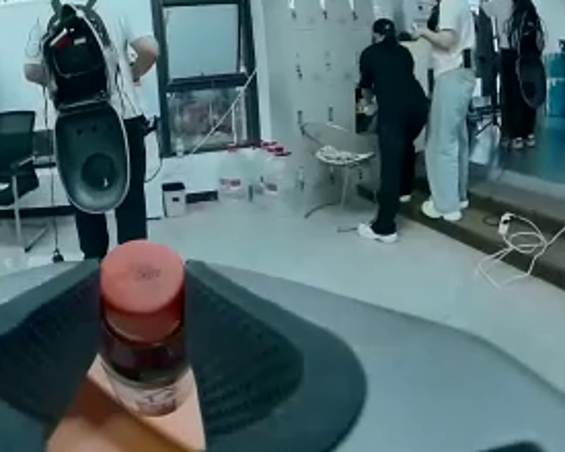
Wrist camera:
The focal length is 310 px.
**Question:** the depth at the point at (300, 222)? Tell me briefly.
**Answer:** From where the picture was taken, the point at (300, 222) is about 2.6 meters away.

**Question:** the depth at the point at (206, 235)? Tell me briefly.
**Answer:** From where the picture was taken, the point at (206, 235) is about 2.3 meters away.

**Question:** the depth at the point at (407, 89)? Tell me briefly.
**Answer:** From where the picture was taken, the point at (407, 89) is about 2.1 meters away.

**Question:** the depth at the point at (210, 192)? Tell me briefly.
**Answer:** From where the picture was taken, the point at (210, 192) is about 2.9 meters away.

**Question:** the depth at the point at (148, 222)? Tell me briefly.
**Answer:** From where the picture was taken, the point at (148, 222) is about 2.4 meters away.

